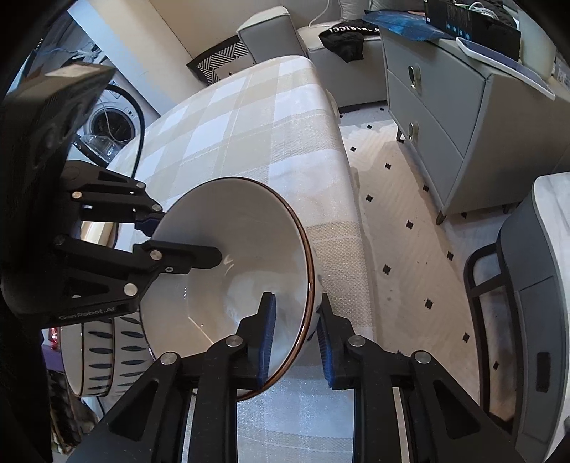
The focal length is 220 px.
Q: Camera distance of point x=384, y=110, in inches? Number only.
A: 30
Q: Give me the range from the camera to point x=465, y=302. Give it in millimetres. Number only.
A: 438
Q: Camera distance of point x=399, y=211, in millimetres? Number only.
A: 592
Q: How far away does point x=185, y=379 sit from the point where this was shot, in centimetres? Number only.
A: 6
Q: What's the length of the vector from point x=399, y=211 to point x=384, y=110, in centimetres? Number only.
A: 53
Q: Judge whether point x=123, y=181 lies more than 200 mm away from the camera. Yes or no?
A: no
